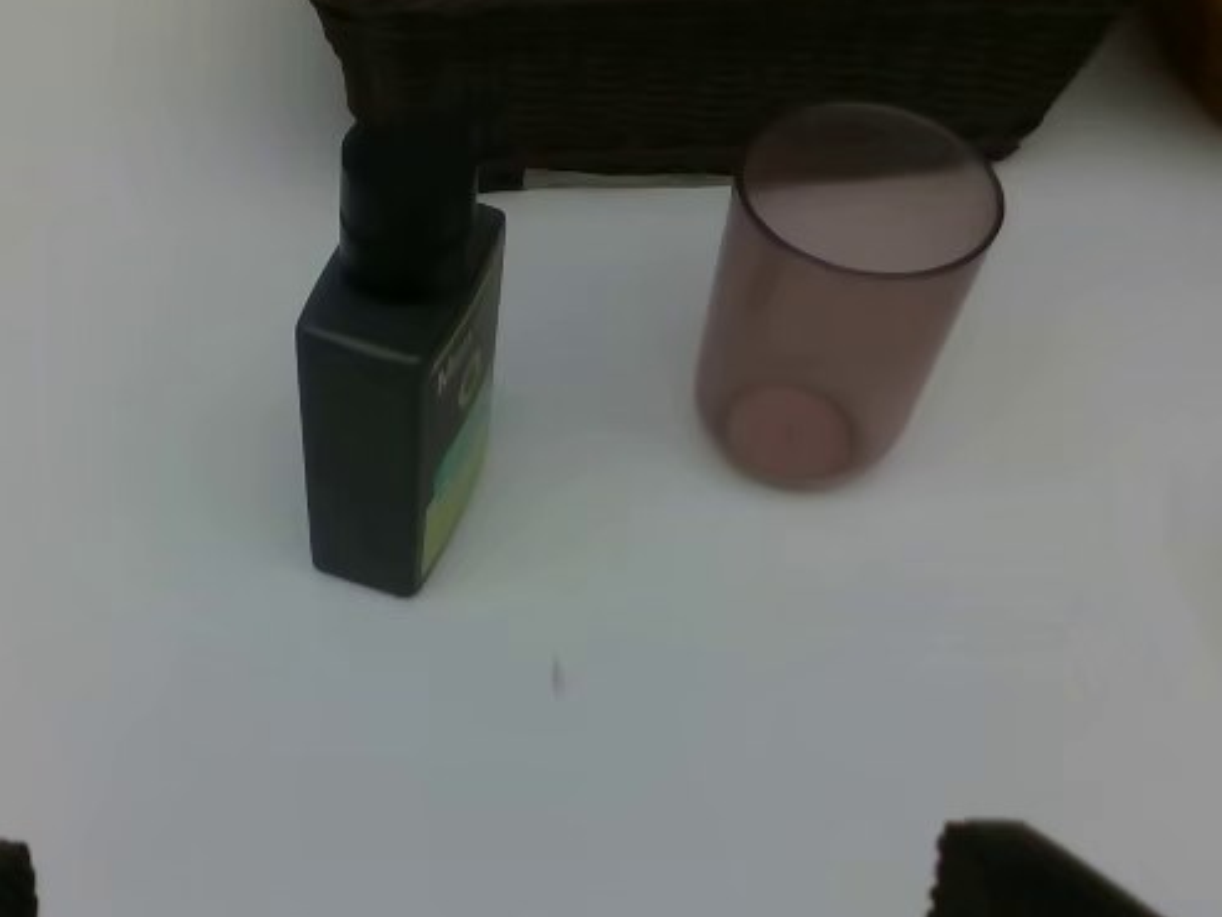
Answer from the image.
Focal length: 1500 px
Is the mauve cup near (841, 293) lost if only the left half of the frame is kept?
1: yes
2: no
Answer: 1
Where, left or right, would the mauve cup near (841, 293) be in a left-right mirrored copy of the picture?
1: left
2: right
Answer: 1
